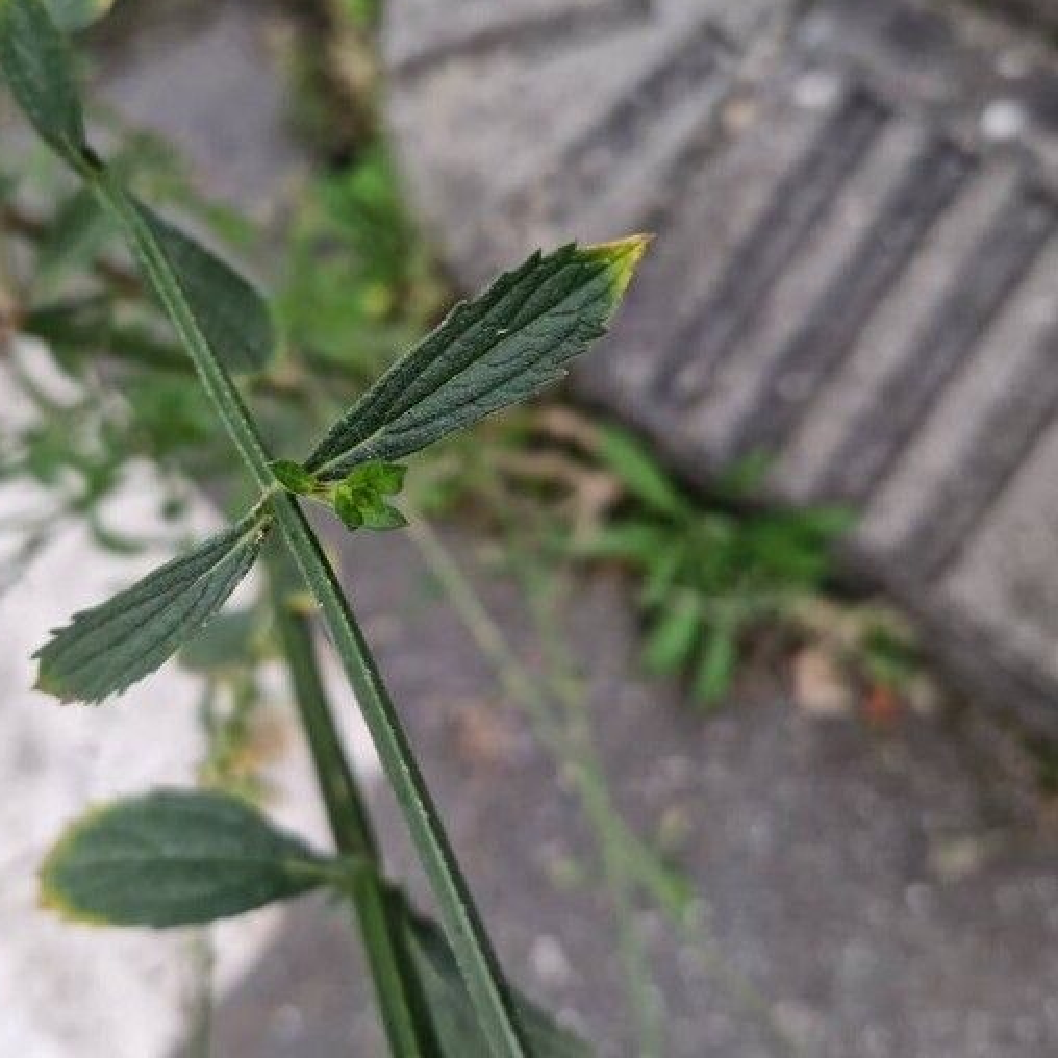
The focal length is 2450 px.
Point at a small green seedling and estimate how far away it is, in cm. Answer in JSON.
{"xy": [707, 565], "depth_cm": 65.0}
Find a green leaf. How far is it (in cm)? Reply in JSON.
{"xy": [486, 357], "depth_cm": 24.8}
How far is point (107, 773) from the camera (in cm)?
64.5
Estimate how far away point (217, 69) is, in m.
0.830
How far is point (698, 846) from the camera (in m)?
0.643
